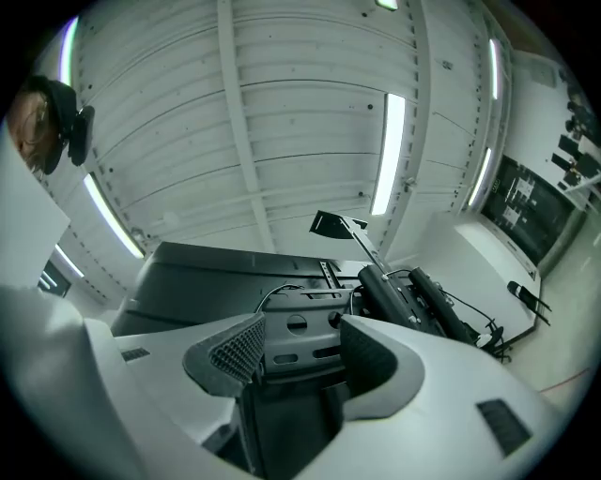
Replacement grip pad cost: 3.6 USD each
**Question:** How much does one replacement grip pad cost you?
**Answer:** 3.6 USD

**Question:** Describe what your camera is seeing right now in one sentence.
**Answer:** A fisheye view shows your pale gripper with dark textured pads in front of a metal bracket and dark equipment, in a room with a white ribbed ceiling and long strip lights, with part of a person's head at the upper left.

**Question:** Can you tell how much farther the camera is from the point at x=274, y=247 than from the point near x=301, y=328, in cm? Round it. Write numbers in words.
**Answer:** one hundred seventy-eight centimetres

**Question:** Check if the point at x=322, y=163 is closer to camera than the point at x=395, y=239.
**Answer:** yes

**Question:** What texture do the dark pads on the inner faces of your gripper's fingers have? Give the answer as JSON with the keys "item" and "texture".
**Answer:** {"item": "dark gripper finger pads", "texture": "a raised, bumpy grid-like pattern"}

**Question:** How much depth separates the point at x=278, y=134 from the point at x=353, y=175, in cm? Round it. Write numbers in words.
**Answer:** forty centimetres

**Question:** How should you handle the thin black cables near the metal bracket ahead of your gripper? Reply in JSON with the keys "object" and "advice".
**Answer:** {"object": "thin black cables", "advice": "Move slowly around them and avoid snagging, pinching or pulling them."}

